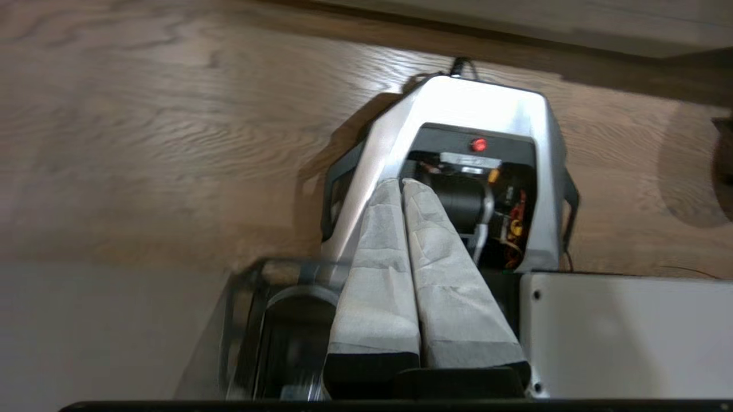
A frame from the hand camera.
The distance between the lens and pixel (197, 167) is 35.7 in.
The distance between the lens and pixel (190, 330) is 27.4 in.
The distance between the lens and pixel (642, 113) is 41.3 in.
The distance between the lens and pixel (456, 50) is 36.7 in.
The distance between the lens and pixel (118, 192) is 35.1 in.
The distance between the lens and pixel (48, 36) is 31.3 in.
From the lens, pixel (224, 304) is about 33.5 in away.
